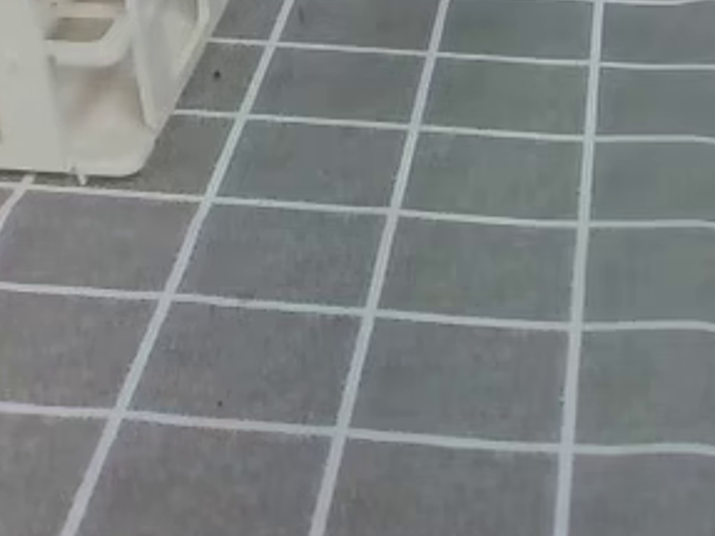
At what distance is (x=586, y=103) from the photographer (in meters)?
0.411

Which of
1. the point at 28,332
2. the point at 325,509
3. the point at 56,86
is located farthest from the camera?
the point at 56,86

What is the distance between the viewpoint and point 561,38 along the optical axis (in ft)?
1.435

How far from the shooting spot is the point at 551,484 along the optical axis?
0.303m

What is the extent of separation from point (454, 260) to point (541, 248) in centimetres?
2.2

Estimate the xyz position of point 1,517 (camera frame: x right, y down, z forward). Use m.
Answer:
(-0.069, 0.048, 0.304)

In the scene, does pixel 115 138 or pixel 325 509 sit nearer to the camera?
pixel 325 509

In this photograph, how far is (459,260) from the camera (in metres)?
0.360

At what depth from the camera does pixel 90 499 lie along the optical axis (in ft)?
1.004

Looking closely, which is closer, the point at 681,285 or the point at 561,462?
the point at 561,462

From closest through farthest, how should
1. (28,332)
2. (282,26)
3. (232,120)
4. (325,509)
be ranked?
(325,509), (28,332), (232,120), (282,26)

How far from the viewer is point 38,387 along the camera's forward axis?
1.089 ft

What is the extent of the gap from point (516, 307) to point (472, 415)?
36mm

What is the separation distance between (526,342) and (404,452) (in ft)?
0.141

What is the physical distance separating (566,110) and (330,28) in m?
0.080

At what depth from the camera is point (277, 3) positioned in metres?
0.458

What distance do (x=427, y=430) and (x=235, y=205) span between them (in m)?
0.092

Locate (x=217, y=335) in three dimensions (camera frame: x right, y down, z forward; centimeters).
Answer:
(-3.1, 1.5, 34.2)

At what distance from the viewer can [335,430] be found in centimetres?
31.8

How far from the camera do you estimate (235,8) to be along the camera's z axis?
17.99 inches

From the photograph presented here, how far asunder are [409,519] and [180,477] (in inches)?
1.87

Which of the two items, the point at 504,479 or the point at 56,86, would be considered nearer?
the point at 504,479

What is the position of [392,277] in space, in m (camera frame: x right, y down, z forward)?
(0.008, 0.002, 0.356)
